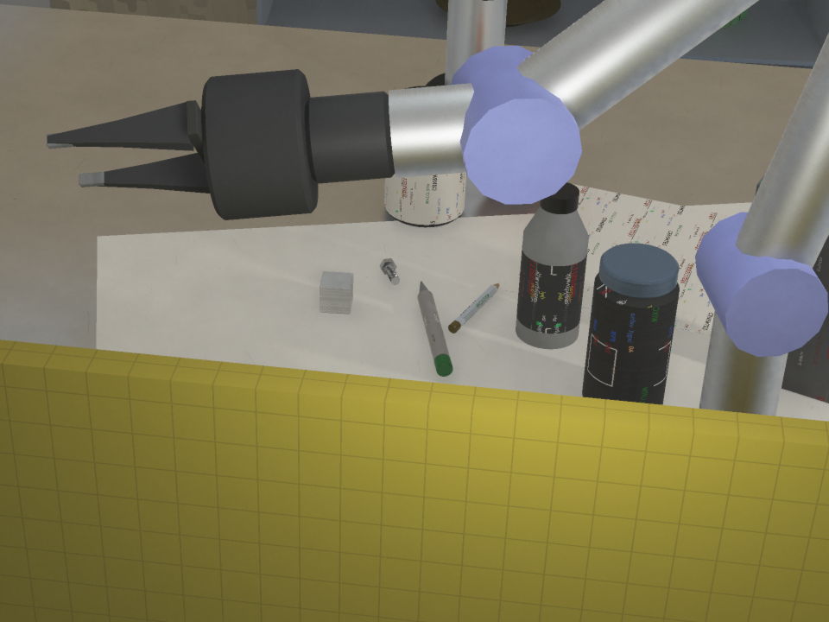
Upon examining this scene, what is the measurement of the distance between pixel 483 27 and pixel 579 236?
0.39 m

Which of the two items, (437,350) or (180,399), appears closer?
(180,399)

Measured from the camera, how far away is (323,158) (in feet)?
2.95

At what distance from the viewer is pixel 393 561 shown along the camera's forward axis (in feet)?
2.64

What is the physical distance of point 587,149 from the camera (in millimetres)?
1573

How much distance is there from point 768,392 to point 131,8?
10.091 ft

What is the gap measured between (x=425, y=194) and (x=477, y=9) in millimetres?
231

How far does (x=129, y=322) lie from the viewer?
4.199 ft

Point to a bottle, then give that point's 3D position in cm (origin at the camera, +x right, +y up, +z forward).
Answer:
(553, 272), at (10.8, 3.0, 122.9)

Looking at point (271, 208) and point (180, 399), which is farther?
point (271, 208)

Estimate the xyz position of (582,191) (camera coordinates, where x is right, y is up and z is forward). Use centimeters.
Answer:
(16.0, 11.4, 149.6)

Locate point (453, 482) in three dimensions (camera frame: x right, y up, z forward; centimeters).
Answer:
(1.9, -8.4, 77.3)

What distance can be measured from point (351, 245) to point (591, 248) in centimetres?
21.5

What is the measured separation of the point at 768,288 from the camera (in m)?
0.99

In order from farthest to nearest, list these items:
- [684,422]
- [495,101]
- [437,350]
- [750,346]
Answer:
[437,350] > [750,346] > [495,101] > [684,422]

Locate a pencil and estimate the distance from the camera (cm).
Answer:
(473, 308), 130.1 cm

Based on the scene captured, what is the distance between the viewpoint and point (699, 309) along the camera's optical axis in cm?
132.5

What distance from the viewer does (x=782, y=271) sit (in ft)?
3.23

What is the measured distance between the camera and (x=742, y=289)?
0.99 m
